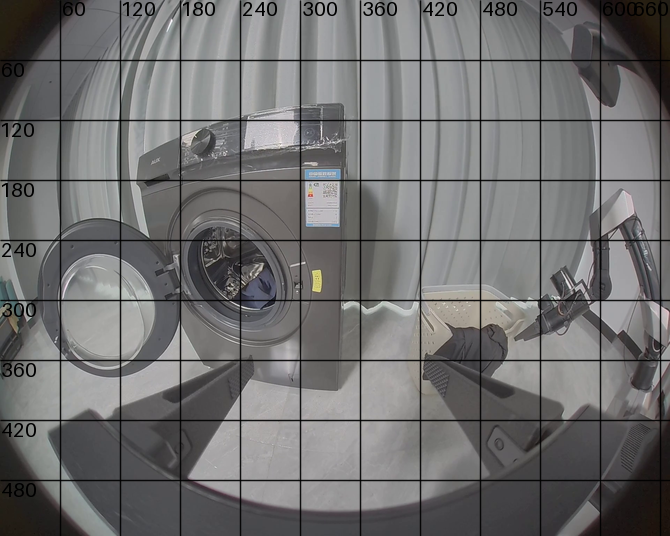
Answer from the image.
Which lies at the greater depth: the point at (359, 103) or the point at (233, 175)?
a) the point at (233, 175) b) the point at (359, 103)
b
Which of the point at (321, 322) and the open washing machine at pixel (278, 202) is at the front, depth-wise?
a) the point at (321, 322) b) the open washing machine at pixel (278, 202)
b
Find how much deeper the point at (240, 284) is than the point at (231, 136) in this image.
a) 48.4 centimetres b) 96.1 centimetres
a
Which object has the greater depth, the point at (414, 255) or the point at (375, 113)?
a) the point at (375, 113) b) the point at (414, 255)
b
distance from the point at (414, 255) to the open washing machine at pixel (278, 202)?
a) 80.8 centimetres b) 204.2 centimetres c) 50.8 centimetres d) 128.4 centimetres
a
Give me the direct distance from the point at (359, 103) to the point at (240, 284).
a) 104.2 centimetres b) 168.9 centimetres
a
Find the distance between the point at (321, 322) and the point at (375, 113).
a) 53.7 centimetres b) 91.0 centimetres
b
